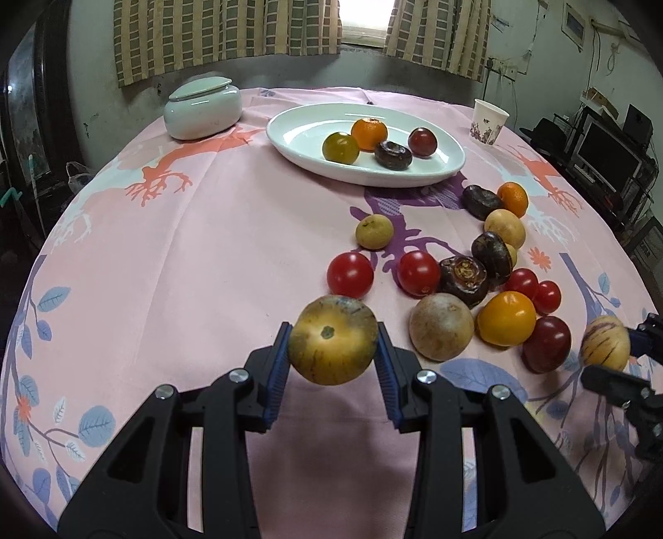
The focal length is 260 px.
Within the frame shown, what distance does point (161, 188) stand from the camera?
0.232 meters

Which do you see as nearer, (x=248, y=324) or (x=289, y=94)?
(x=248, y=324)

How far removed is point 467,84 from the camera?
2.774ft

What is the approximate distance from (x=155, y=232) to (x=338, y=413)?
0.207 meters

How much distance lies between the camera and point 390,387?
80 millimetres

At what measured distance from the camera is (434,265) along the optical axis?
162 mm

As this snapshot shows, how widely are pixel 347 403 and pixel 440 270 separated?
10.9cm

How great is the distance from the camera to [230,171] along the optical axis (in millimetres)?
256

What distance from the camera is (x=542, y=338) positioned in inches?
4.83

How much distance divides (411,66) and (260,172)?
101.6 cm

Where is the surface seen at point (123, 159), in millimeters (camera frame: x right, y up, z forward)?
(-328, 163, 277)

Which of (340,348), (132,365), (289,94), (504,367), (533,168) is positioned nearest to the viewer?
(340,348)

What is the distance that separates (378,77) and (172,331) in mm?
1129

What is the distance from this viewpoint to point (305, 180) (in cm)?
24.6

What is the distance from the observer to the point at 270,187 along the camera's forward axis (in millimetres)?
238

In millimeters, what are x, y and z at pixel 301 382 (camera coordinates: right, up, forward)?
(-16, -65, 128)

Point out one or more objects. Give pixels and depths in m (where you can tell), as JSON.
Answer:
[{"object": "pink tablecloth", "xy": [187, 258], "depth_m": 0.175}, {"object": "tan round fruit", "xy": [441, 327], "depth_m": 0.126}, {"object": "pale lidded jar", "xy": [202, 108], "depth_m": 0.292}, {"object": "round yellow-green fruit", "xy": [332, 340], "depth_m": 0.096}, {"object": "white oval plate", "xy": [290, 140]}, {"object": "yellow-orange tomato", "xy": [506, 317], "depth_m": 0.130}]

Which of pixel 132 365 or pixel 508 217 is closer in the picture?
pixel 132 365
